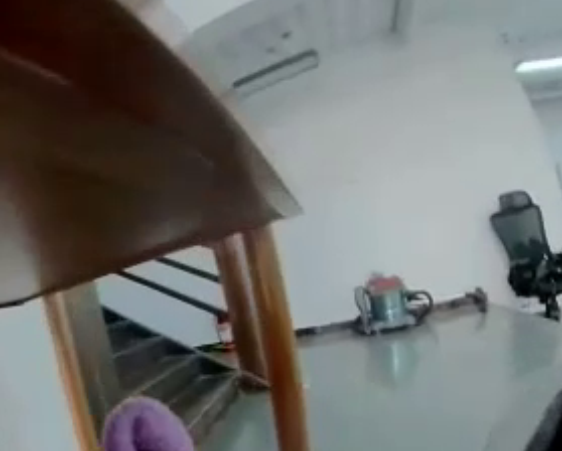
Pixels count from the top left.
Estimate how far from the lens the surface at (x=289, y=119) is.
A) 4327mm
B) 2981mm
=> B)
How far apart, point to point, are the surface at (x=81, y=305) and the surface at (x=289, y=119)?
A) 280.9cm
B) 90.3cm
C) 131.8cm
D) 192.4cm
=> A)
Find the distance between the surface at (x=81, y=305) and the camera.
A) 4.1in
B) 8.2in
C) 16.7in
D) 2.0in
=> C)
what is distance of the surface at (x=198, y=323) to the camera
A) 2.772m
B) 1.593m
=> A)
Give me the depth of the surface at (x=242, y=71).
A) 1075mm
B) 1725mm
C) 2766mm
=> C)
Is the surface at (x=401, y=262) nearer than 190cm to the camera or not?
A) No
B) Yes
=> A)
